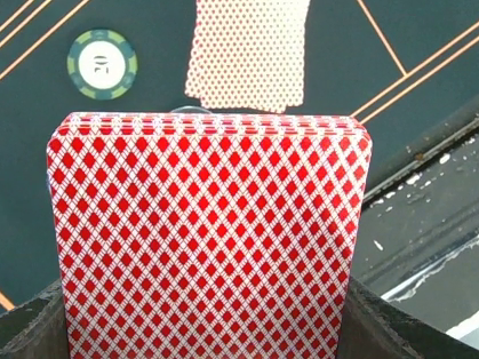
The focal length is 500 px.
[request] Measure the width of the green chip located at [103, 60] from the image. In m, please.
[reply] 0.041 meters
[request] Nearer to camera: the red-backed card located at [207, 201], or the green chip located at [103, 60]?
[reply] the red-backed card
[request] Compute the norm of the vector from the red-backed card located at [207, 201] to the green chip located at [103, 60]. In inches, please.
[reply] 8.6 inches
